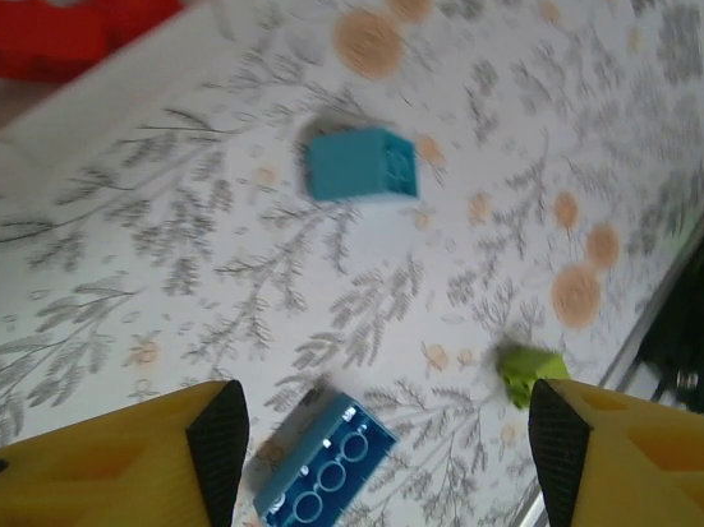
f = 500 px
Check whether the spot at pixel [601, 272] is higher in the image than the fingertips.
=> yes
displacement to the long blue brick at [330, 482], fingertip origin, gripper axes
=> left 2.4 cm, then down 13.4 cm, then forward 8.2 cm
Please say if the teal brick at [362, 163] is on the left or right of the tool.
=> left
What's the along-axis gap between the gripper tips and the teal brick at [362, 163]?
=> roughly 15.5 cm
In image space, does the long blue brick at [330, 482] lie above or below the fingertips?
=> below
